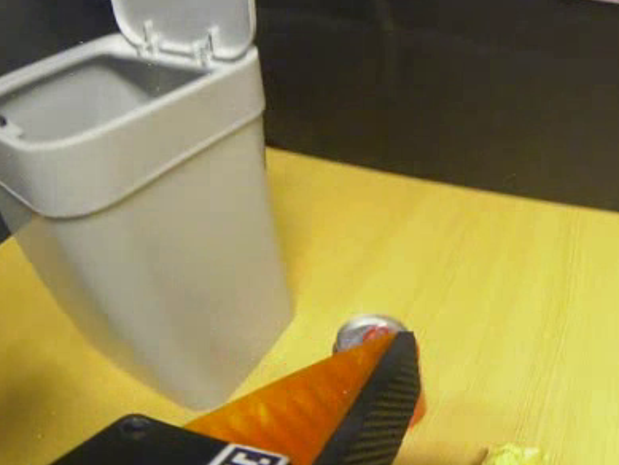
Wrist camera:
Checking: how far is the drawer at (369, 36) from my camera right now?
This photo doesn't show any drawer.
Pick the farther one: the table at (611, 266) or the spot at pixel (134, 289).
The table at (611, 266)
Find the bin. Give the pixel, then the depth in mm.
(134, 188), 300 mm
